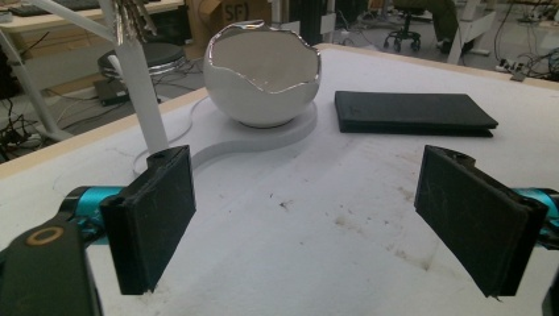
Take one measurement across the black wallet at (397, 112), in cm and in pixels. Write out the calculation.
Physical span ≈ 18.8 cm
Edges: (336, 111), (487, 115)
Apparent span = √((487 - 336)² + (115 - 111)²) = 151 px
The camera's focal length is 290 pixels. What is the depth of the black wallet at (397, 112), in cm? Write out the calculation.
Distance from the camera = focal length · physical span / apparent span = 290 · 18.8 / 151 = 36.1 cm
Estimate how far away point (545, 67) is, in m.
2.512
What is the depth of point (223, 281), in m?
0.195
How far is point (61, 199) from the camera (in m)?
0.263
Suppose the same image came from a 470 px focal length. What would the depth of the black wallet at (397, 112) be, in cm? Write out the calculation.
Distance from the camera = focal length · physical span / apparent span = 470 · 18.8 / 151 = 58.5 cm
